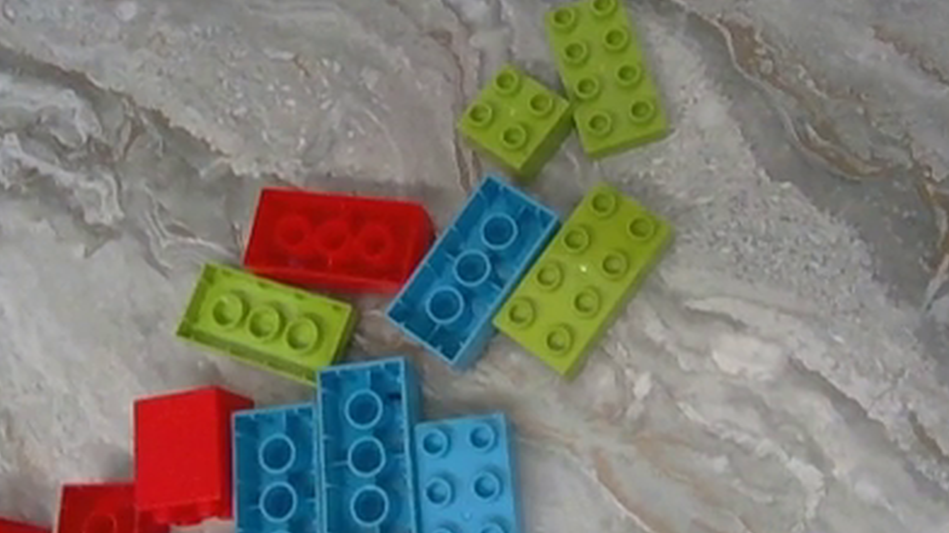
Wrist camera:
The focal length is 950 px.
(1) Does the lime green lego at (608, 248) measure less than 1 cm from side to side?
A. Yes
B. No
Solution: B.
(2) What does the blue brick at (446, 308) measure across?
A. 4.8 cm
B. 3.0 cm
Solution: B.
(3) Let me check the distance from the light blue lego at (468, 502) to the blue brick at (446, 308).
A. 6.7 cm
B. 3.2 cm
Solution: A.
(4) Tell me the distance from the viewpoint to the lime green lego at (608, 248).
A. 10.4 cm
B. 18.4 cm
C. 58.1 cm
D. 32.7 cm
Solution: D.
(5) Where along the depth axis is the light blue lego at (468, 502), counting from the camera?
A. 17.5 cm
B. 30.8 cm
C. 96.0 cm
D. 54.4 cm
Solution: B.
